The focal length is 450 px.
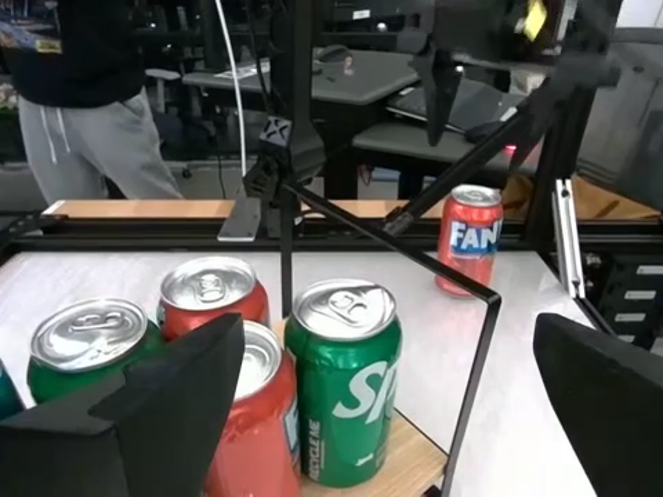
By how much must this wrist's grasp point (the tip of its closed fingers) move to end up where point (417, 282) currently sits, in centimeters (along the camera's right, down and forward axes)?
(9.4, 2.2, 44.3)

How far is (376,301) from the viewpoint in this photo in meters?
0.238

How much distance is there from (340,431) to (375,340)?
2.32 inches

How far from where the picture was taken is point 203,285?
0.262 m

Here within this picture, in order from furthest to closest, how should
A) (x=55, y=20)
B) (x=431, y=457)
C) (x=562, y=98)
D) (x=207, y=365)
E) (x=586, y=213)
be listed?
(x=55, y=20)
(x=586, y=213)
(x=562, y=98)
(x=431, y=457)
(x=207, y=365)

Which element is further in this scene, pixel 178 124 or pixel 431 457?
pixel 178 124

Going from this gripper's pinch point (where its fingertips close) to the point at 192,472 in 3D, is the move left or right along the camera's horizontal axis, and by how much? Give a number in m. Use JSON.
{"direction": "left", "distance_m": 0.039}

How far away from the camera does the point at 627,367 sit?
0.240 feet

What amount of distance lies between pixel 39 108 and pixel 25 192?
6.225ft

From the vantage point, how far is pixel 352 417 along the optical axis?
23.6cm

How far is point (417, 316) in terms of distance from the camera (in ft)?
1.624

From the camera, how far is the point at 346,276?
1.854 ft

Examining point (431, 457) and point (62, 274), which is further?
point (62, 274)

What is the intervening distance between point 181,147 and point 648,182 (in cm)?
276.6

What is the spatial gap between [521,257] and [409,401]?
0.319 meters

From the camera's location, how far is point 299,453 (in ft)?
0.852

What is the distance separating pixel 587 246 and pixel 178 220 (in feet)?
1.958

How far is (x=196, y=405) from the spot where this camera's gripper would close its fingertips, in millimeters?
47

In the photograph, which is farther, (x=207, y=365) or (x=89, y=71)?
(x=89, y=71)

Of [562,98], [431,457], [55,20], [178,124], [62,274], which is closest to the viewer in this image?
[431,457]

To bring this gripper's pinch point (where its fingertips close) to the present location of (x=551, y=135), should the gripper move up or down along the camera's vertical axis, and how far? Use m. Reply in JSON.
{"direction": "up", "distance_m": 0.161}

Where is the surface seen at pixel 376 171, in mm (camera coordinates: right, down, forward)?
(93, -158, 920)

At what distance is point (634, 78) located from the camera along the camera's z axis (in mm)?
1086

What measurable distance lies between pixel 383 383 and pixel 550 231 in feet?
1.550

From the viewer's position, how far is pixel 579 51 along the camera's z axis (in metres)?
0.312

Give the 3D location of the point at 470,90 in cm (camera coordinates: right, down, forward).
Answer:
(35.6, -40.6, 113.5)

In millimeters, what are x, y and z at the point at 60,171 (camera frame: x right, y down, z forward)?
(-825, -233, 1377)
